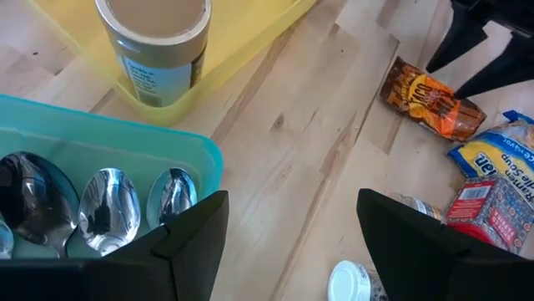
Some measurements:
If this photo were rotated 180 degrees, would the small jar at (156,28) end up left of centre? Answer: No
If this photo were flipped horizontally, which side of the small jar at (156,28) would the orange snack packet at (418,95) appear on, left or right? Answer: Left
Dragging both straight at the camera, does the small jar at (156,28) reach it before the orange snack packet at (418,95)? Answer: Yes
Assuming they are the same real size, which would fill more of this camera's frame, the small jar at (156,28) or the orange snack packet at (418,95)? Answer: The small jar
